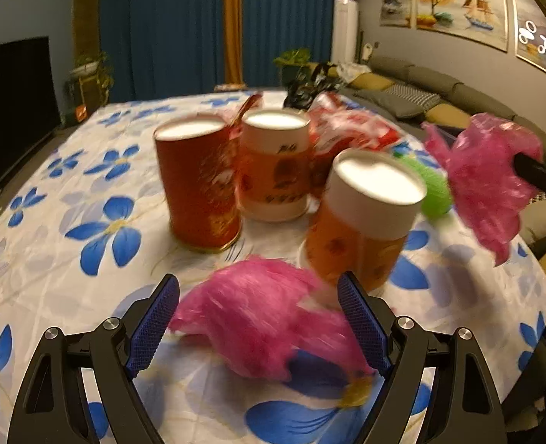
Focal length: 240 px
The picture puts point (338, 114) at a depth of 5.8 inches.
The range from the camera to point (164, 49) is 85.2 inches.
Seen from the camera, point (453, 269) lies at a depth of 6.4 inches.
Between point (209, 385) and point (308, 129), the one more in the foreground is point (209, 385).
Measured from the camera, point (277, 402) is 3.7 inches away.
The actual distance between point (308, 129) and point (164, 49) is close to 128.3 inches.
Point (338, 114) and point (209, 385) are 7.3 inches apart.
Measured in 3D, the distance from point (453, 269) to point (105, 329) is 9.6 inches.
